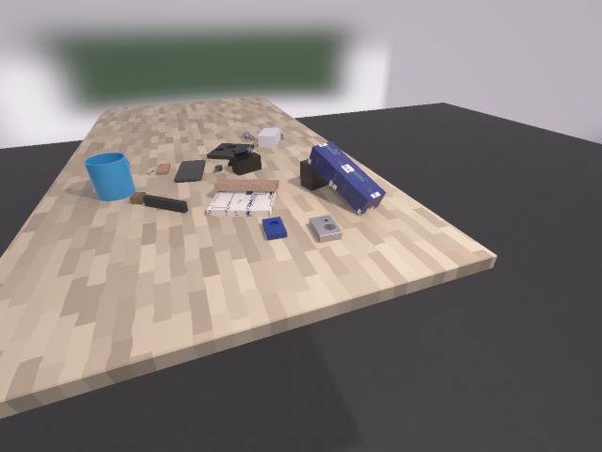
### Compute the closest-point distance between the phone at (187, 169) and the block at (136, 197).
96 millimeters.

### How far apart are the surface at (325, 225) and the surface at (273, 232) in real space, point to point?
103 millimeters.

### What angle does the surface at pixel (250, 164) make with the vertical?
0°.

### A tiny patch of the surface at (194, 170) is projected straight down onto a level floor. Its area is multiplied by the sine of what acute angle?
90°.

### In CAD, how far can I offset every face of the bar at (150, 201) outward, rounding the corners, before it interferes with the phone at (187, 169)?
116 millimeters.

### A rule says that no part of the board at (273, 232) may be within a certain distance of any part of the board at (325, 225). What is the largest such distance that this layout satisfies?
53 millimeters.

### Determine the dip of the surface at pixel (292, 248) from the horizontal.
0°.

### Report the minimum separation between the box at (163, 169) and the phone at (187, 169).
25 millimeters.

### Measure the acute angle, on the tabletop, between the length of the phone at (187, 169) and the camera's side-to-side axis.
80°.

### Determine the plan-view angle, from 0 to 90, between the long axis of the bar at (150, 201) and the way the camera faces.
70°.

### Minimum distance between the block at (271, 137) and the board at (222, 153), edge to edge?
16 millimeters.

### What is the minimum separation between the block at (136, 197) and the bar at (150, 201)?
13 millimeters.

